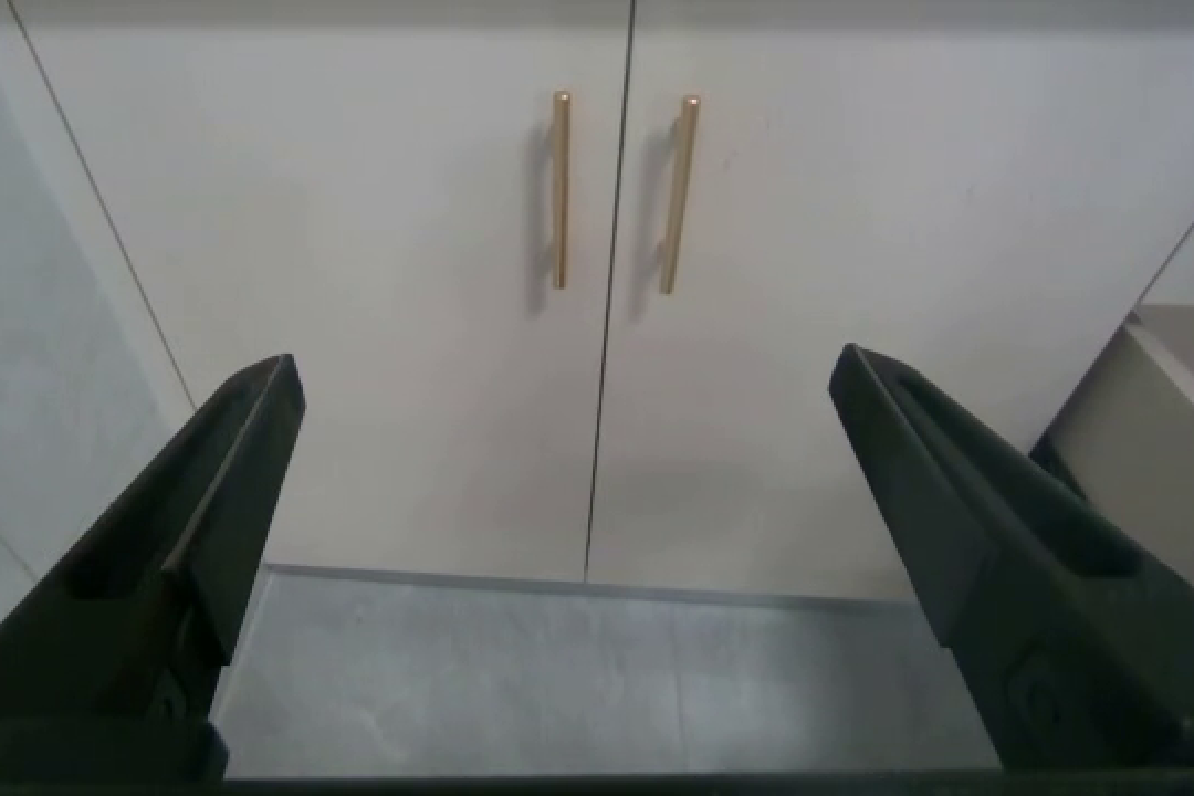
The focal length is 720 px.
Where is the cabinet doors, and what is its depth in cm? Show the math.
Position in the image: (810, 332)
Edges: (614, 287), (1134, 302)
Apparent size = √((1134 − 614)² + (302 − 287)²) = 520 px
True size ≈ 38.2 cm
Depth = focal length × true size / apparent size = 720 × 38.2 / 520 = 52.9 cm
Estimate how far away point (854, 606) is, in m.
0.924
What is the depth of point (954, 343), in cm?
55.3
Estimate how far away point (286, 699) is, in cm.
86.9
